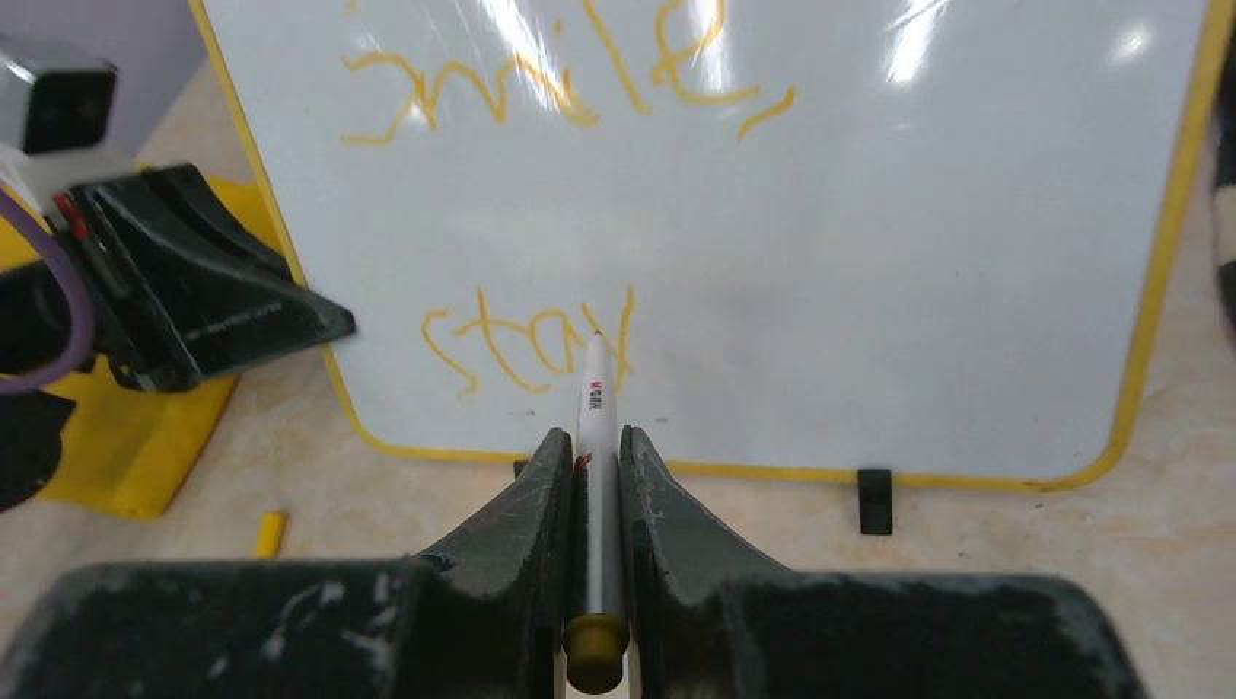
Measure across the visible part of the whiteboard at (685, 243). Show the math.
Physical size ≈ 34.6 cm
Opposite edges: (290, 243), (1171, 243)
Apparent size = 1171 - 290 = 881 px
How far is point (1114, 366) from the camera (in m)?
0.217
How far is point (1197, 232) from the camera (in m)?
0.298
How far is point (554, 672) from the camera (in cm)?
8.2
